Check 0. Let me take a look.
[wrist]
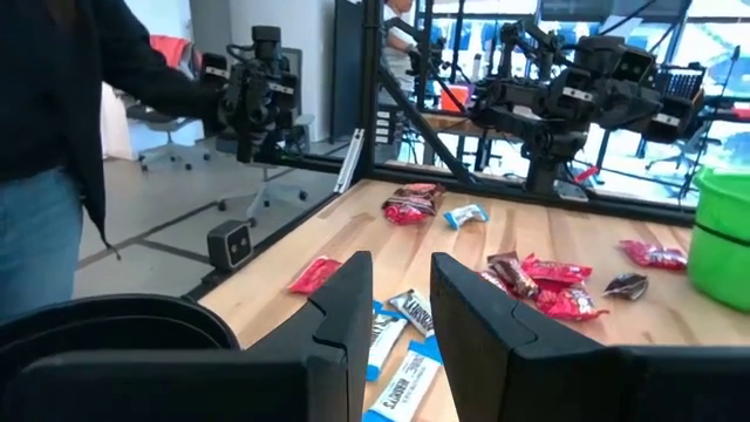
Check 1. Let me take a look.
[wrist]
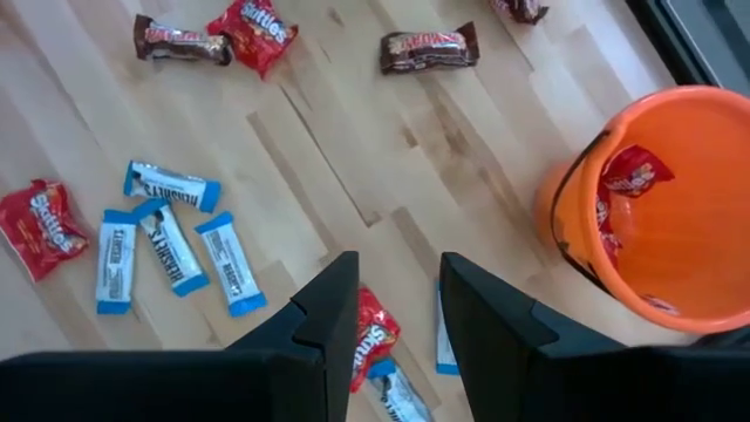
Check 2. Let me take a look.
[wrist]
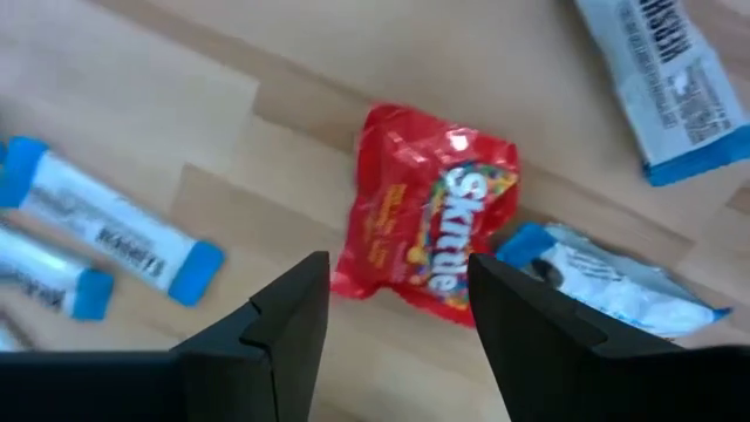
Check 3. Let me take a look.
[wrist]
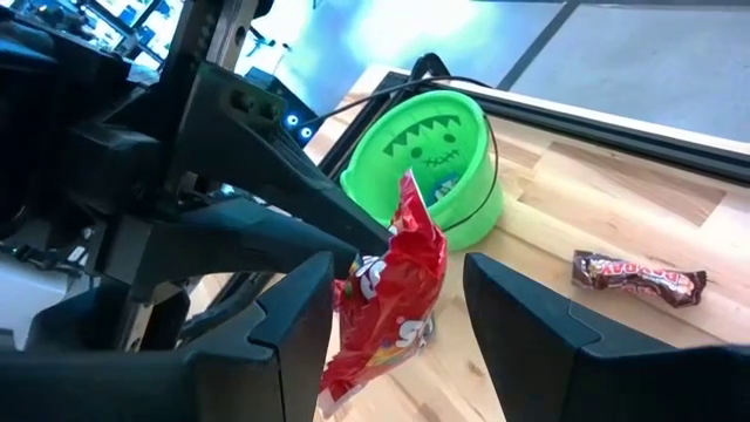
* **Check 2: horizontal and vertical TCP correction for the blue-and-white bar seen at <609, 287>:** Right: 7.9 centimeters / down: 2.2 centimeters.
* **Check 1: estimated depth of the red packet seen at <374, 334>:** 35.2 centimeters.
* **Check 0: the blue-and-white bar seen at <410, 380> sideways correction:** Right: 1.9 centimeters.
